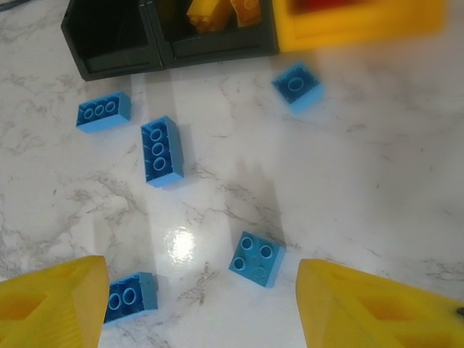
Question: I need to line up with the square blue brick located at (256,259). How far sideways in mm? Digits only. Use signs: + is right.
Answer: +40

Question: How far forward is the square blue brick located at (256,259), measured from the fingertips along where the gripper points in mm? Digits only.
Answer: 123

